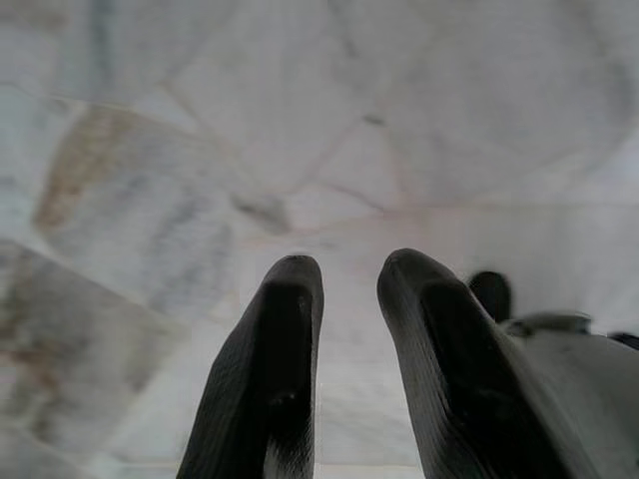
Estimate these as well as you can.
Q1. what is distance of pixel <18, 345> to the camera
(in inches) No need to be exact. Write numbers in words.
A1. Thirty-four inches.

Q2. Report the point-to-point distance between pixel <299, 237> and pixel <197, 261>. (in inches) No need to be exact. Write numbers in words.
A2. Nine inches.

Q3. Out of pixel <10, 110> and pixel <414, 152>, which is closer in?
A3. Pixel <414, 152>.

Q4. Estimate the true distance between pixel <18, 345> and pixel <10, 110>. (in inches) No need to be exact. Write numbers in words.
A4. Twenty inches.

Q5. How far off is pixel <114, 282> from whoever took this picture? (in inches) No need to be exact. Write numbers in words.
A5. Thirty-two inches.

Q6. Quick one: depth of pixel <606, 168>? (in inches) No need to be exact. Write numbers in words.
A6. Twenty-four inches.

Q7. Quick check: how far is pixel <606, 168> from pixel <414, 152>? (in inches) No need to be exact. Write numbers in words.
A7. Eleven inches.

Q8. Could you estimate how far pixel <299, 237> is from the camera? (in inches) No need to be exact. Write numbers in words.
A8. Twenty-seven inches.

